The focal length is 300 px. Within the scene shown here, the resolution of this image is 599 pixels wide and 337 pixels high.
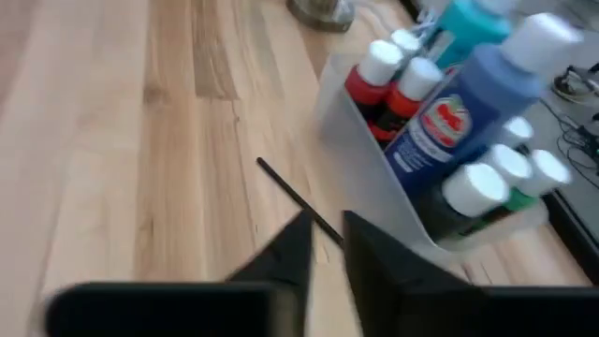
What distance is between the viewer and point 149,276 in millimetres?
187

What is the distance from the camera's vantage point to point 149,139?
240 mm

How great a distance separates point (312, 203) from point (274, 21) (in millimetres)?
258

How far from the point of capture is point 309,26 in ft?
1.33

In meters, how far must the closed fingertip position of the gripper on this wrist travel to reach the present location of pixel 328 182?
0.16

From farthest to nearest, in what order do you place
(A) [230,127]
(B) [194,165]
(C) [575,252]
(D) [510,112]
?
(C) [575,252], (A) [230,127], (B) [194,165], (D) [510,112]

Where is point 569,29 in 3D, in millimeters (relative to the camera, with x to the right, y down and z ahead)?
(148, -77, 166)

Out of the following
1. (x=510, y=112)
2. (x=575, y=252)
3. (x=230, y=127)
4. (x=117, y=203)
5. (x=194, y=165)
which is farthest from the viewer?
(x=575, y=252)

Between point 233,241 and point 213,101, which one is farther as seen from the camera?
point 213,101

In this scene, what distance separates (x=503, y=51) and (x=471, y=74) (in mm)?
20

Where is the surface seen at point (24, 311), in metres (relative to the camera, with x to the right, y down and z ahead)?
(-0.146, 0.075, 0.161)

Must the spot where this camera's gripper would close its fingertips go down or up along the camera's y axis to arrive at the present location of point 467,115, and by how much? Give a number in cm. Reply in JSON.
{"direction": "up", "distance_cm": 5.3}

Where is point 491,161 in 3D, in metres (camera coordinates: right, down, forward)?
(0.122, -0.006, 0.193)

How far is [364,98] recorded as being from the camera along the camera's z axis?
24.2cm

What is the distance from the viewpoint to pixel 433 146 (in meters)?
0.21

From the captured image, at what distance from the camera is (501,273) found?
0.27 meters

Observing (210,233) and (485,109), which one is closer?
(485,109)

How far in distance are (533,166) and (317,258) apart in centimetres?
16.1

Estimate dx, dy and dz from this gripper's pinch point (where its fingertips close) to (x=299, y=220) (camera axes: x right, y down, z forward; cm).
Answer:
(-1.1, -0.3, -1.4)

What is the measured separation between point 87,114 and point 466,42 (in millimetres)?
292

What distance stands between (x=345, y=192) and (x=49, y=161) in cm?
22.2

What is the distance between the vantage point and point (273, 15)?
15.54 inches

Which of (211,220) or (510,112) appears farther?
(211,220)

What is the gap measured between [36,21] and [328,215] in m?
0.31

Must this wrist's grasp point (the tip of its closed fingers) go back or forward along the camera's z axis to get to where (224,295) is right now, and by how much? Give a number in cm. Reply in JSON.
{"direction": "back", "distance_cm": 7.4}

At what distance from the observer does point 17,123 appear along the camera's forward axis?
216 millimetres

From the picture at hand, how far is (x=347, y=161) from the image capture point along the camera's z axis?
0.845ft
